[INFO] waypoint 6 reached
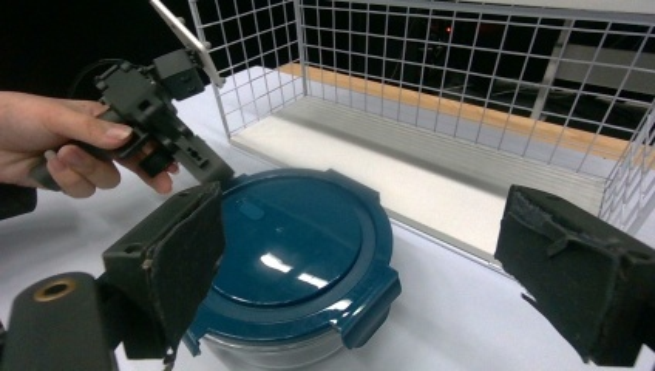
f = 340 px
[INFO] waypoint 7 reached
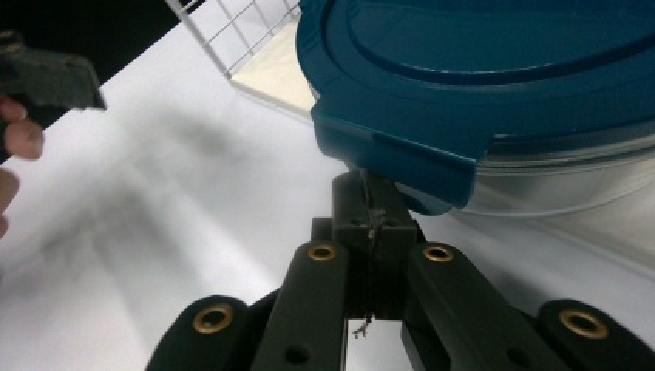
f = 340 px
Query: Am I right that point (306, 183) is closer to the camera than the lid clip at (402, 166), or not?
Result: No.
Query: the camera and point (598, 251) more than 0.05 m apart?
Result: Yes.
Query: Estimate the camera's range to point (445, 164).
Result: 0.08 m.
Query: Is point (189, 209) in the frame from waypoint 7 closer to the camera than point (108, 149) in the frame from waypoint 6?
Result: Yes.
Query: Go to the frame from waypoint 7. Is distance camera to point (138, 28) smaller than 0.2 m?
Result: No.
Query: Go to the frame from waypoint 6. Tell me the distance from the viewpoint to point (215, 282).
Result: 0.19 m.
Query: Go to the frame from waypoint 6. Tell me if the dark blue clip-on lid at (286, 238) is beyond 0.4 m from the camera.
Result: No.
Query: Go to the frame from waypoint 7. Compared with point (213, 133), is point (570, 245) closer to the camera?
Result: Yes.
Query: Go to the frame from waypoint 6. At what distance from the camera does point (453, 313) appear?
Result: 0.24 m.
